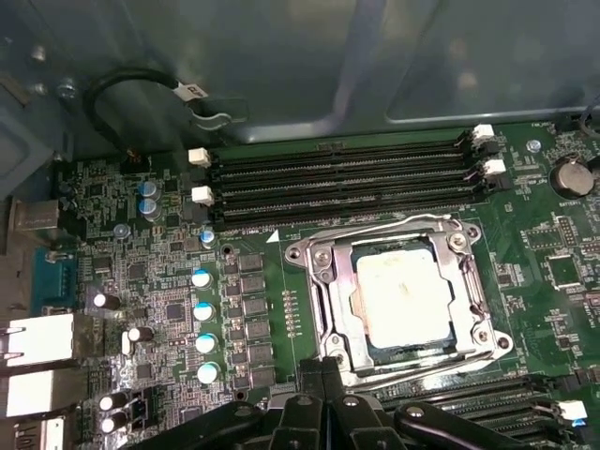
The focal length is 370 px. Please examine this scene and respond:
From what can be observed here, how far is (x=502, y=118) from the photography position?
212mm

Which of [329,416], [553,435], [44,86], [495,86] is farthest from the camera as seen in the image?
[495,86]

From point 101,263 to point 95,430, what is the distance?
71 millimetres

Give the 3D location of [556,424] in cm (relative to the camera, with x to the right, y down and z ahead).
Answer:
(11.3, 8.5, 16.1)

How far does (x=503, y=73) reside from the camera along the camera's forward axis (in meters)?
0.174

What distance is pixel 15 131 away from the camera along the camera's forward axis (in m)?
0.120

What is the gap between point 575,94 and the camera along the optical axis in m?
0.200

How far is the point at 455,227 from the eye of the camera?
0.625ft

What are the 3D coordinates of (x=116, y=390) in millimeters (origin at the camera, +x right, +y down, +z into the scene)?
(-79, 70, 160)

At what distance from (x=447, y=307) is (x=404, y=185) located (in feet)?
0.215

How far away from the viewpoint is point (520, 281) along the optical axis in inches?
7.44

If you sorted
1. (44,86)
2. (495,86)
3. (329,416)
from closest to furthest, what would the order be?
(329,416) < (44,86) < (495,86)

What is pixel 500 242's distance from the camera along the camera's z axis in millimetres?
194

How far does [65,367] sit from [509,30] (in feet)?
0.719

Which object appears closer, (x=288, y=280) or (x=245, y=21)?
(x=245, y=21)

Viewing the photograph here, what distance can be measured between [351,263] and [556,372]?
4.41 inches

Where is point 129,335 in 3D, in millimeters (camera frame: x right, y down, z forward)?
(-71, 45, 156)

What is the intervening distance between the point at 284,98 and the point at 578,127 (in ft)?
0.583

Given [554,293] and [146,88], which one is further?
[554,293]

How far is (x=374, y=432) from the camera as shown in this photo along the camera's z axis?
9.1 centimetres

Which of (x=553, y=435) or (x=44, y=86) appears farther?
(x=553, y=435)

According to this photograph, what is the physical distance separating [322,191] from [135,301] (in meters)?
0.105

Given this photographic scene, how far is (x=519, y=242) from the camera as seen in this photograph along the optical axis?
0.640ft
